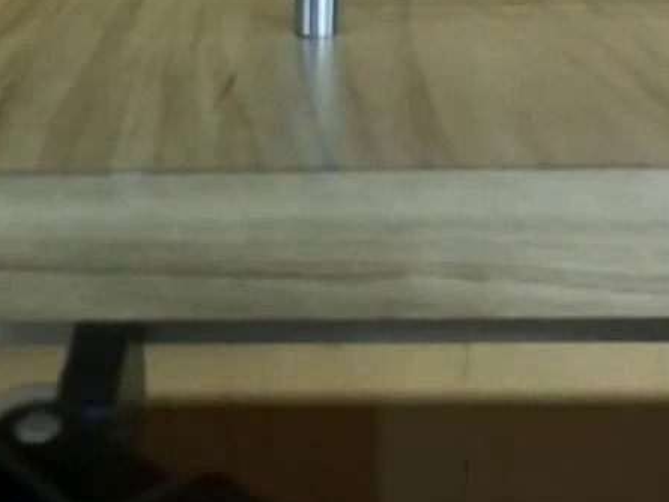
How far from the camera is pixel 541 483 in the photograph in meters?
0.28

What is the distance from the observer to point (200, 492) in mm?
97

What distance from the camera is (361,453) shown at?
0.28 metres

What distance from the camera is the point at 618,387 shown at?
27.3cm

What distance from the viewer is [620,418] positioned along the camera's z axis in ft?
0.91

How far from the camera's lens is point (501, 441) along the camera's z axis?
0.28 m

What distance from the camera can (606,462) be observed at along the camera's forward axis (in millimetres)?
281
